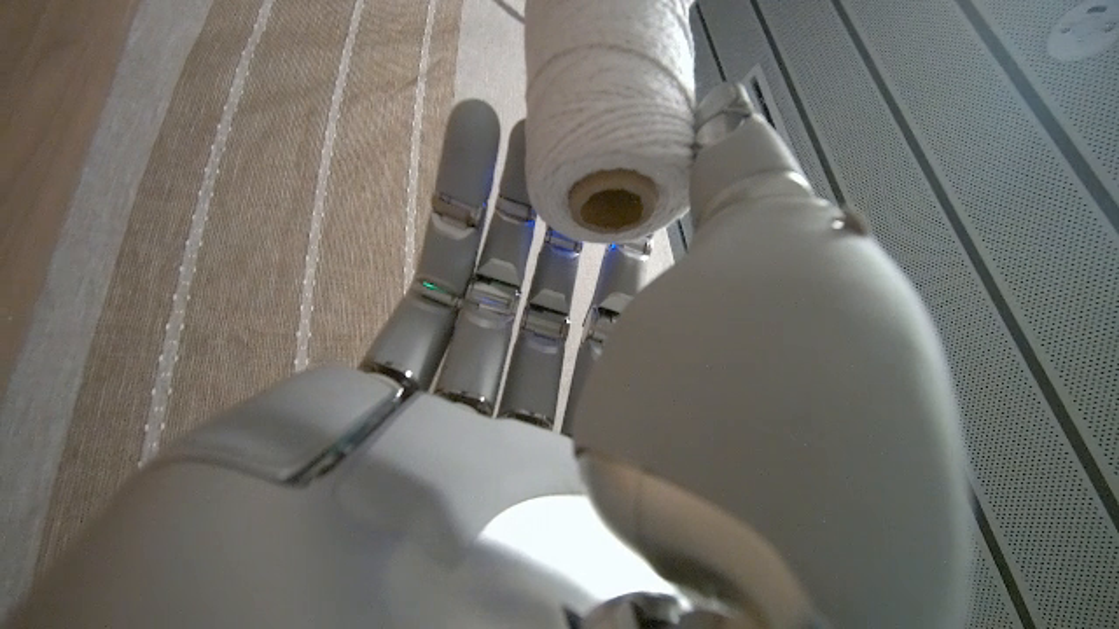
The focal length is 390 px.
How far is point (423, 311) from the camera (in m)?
0.103
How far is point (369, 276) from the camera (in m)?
0.473
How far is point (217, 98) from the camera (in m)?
0.471
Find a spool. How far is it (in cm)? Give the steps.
Pixel: (611, 103)
Opposite edges: (525, 121), (695, 121)
Size in the image = 695 - 525 = 170 px
Actual size ≈ 4.2 cm
Distance = focal length · actual size / size in the image = 390 · 4.2 / 170 = 9.6 cm
